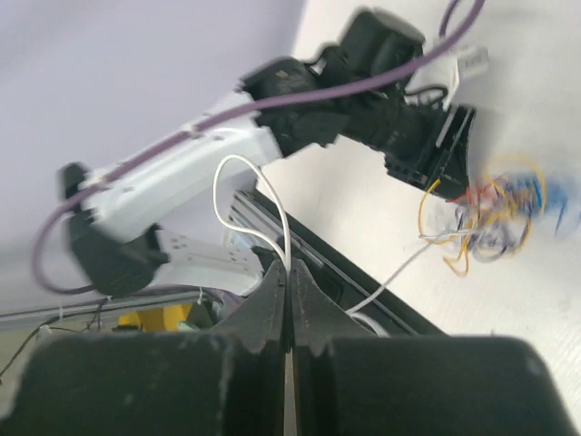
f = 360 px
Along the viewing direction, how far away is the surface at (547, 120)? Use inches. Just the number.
15.7

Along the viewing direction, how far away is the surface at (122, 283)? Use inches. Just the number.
14.5

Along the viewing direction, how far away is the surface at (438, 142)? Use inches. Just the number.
15.5

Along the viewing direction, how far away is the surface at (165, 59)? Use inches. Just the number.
26.9

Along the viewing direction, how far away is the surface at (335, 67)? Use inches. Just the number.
13.0

